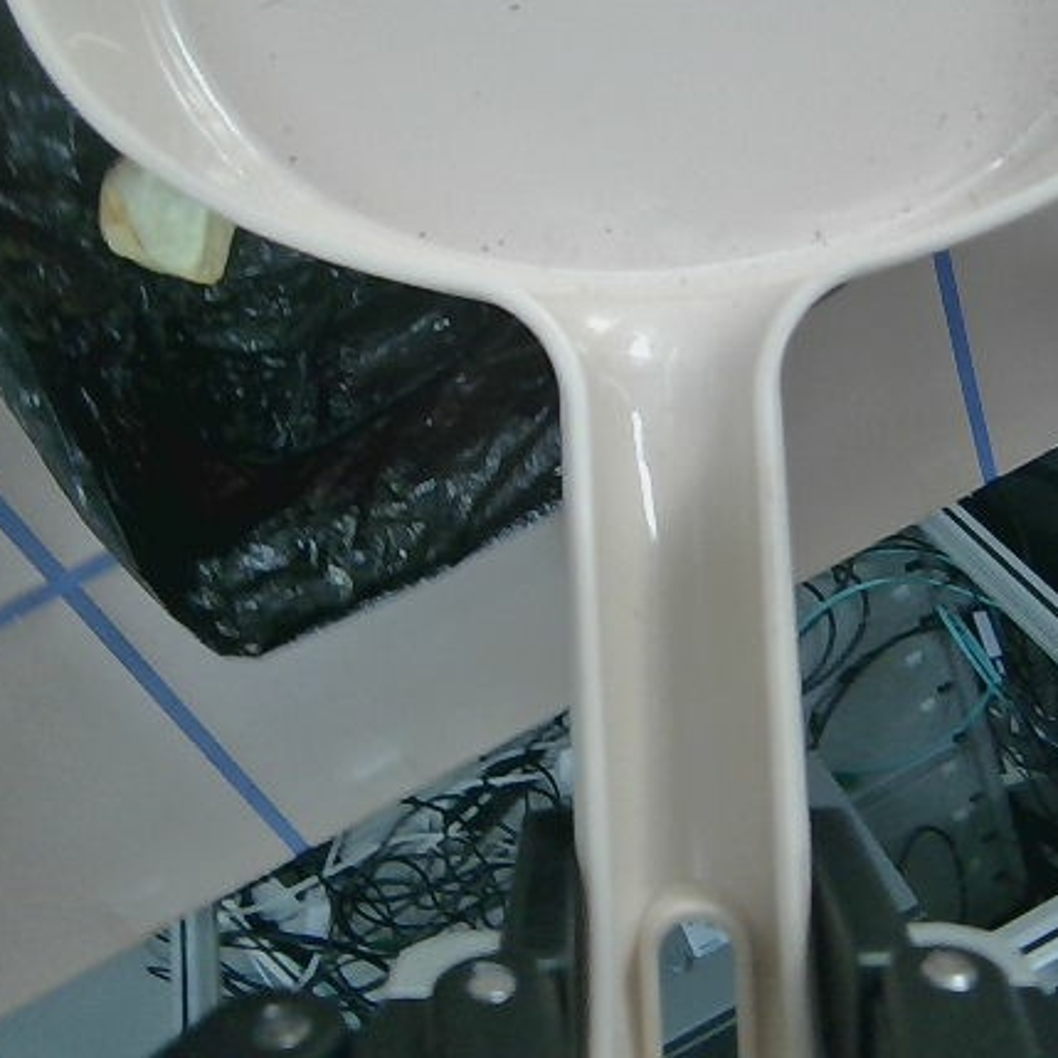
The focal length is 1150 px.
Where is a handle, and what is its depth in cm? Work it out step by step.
Pixel: (684, 694)
Edges: (670, 299), (691, 918)
Span in pixels = √((691 − 670)² + (918 − 299)²) = 619 px
Real span ≈ 8.0 cm
Distance = focal length × real span / span in pixels = 1150 × 8.0 / 619 = 14.9 cm
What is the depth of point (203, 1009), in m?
0.754
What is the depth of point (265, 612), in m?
0.516
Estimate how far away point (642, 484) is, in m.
0.153
